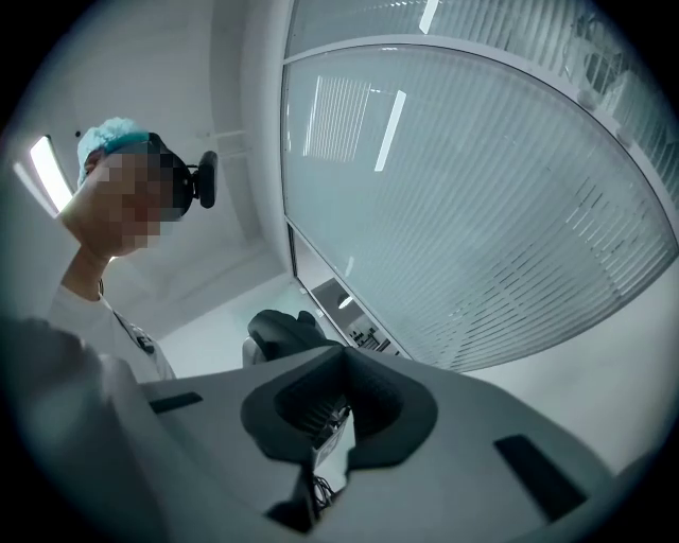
The case at 283,334 — depth?
(A) 7.3 cm (B) 14.5 cm (C) 3.7 cm
Answer: B
ok so the surface at 272,278 and the surface at 335,328, which one is further away from the camera in this shot
(A) the surface at 335,328 (B) the surface at 272,278
Answer: B
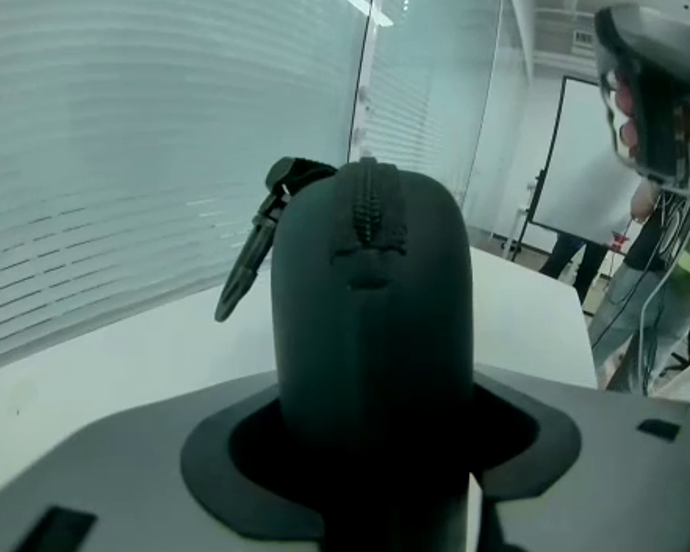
The surface at 578,161 — depth?
(A) 79.3 cm (B) 36.9 cm
Answer: A
ok so the surface at 343,47 and the surface at 205,93, which one is further away from the camera in this shot
(A) the surface at 205,93 (B) the surface at 343,47
Answer: B
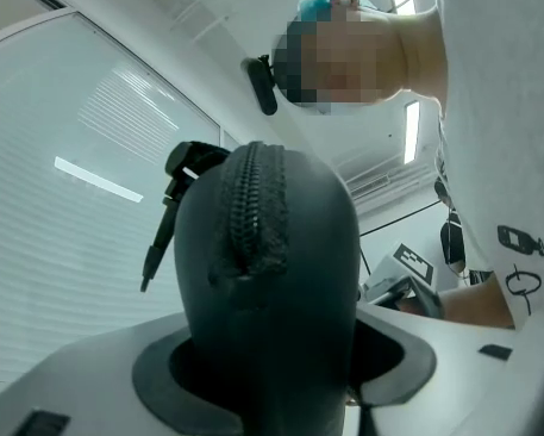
The surface at 224,255 — depth?
(A) 6.2 cm (B) 9.6 cm
Answer: A
ok so the surface at 339,273 and the surface at 238,138, which one is further away from the camera in this shot
(A) the surface at 339,273 (B) the surface at 238,138
Answer: B
